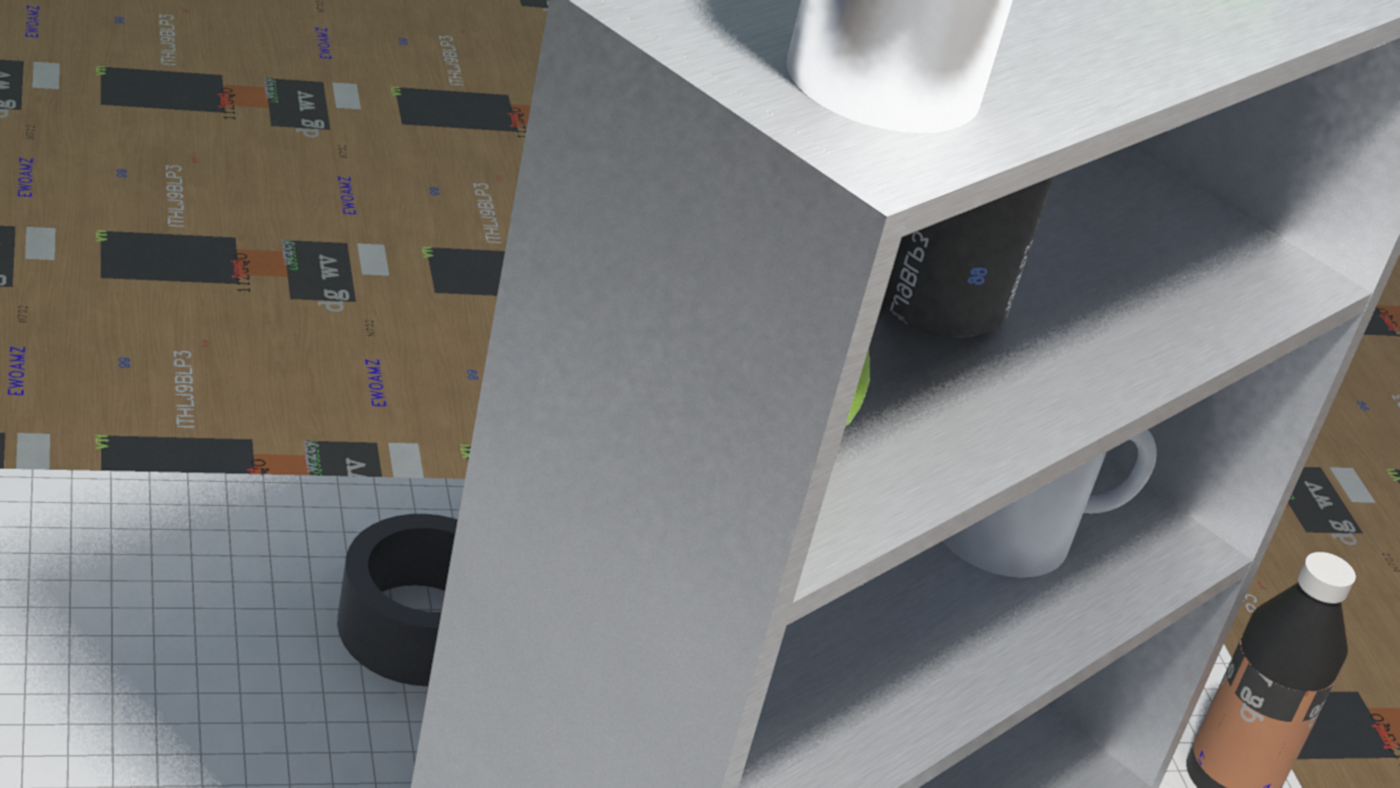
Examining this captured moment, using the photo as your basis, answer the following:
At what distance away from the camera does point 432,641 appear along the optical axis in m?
1.344

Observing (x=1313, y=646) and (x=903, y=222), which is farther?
(x=1313, y=646)

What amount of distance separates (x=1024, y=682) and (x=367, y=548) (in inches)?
16.78

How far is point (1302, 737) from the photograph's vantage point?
1.390 metres

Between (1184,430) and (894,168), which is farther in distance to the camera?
(1184,430)

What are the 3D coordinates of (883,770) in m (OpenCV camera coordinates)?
(0.088, 0.181, 1.101)

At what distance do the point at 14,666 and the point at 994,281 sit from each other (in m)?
0.626

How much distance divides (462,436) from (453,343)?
178 millimetres

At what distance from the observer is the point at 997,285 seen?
1055 mm

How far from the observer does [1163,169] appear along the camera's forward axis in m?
1.251

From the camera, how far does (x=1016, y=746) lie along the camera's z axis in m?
1.408

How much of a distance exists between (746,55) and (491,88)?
240.3 centimetres

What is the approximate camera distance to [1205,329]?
1.125m

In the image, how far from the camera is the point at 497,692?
1.044m

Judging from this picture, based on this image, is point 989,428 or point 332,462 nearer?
point 989,428

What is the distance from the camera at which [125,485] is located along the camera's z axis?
1457 millimetres

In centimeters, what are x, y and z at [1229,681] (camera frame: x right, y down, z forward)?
(32.2, 17.5, 139.1)
